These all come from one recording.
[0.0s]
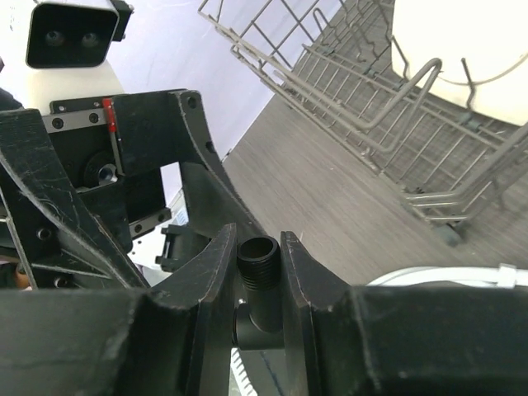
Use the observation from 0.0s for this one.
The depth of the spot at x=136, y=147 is 20.2 centimetres.
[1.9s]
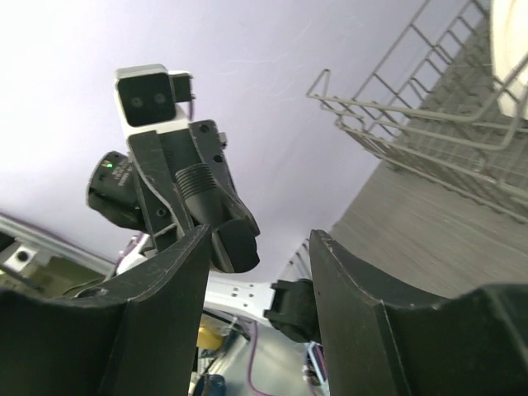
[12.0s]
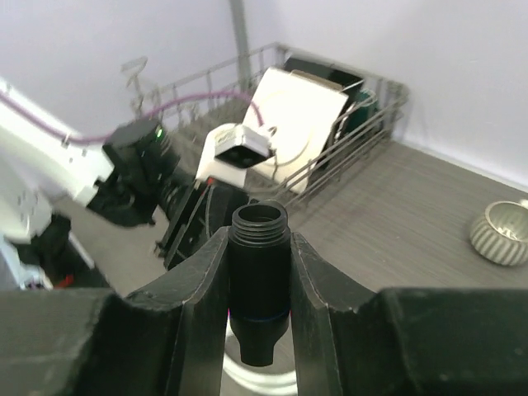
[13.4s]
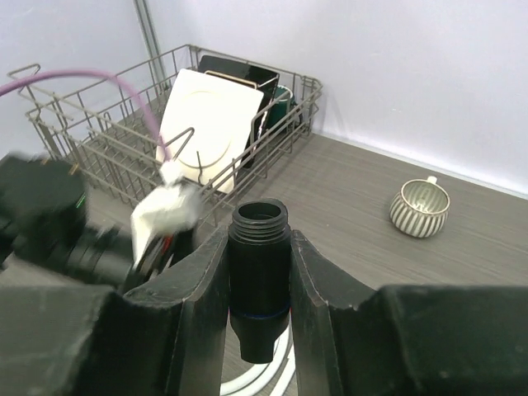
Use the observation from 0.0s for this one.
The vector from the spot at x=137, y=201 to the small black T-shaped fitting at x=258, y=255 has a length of 12.0 centimetres.
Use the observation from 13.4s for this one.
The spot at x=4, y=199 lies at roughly 22.6 centimetres from the camera.
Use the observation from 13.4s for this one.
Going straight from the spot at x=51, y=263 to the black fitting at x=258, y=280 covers 23.7 centimetres.
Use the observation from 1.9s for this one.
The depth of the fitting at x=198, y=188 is 18.0 centimetres.
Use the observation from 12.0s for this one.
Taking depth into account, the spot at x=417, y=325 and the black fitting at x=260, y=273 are 8.9 centimetres apart.
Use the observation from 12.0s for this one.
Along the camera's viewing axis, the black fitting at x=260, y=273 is 11.7 centimetres out.
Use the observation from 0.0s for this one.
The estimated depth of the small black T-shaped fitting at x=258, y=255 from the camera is 14.4 centimetres.
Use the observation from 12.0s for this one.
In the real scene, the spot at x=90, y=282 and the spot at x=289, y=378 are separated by 40.6 centimetres, point to point.
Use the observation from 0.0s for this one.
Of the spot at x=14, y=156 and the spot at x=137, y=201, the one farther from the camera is the spot at x=137, y=201.
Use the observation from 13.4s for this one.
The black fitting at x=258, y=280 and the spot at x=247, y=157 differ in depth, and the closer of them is the black fitting at x=258, y=280.
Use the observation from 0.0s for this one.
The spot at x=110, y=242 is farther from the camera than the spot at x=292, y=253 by 4.1 centimetres.
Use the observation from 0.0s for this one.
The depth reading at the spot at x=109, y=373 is 3.5 centimetres.
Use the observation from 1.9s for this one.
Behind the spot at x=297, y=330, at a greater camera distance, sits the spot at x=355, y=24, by 20.9 centimetres.
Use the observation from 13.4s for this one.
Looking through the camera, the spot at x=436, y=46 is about 61.0 centimetres away.
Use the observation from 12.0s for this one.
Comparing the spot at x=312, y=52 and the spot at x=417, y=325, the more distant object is the spot at x=312, y=52.
